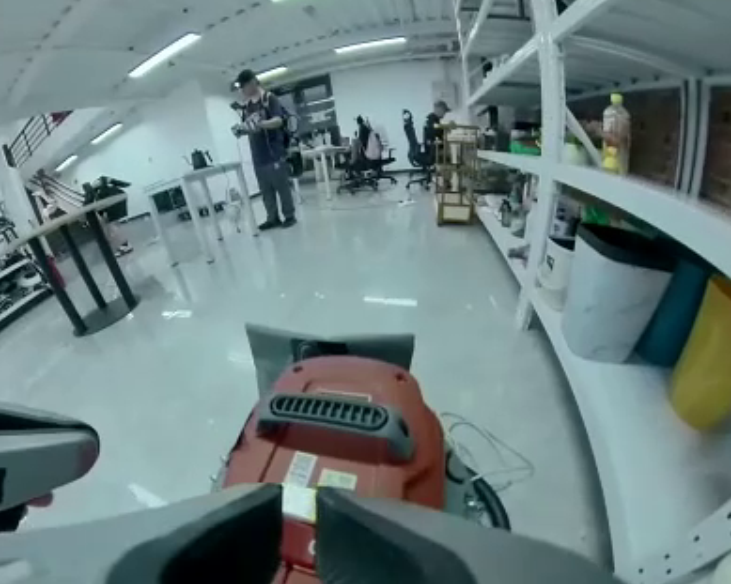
the surface at 433,278 depth estimate ... 156 cm.
which nearer the surface at 389,365 or the vacuum cleaner located at 337,425 ... The vacuum cleaner located at 337,425.
the surface at 64,421 compared to the surface at 312,209, nearer ... The surface at 64,421.
the surface at 192,278 z-depth ... 191 cm.
line length the vacuum cleaner located at 337,425 to the surface at 389,365 ... 12 cm.
distance from camera to the surface at 414,228 ... 246 cm.
real distance the surface at 312,209 to the surface at 64,421 ... 379 cm.
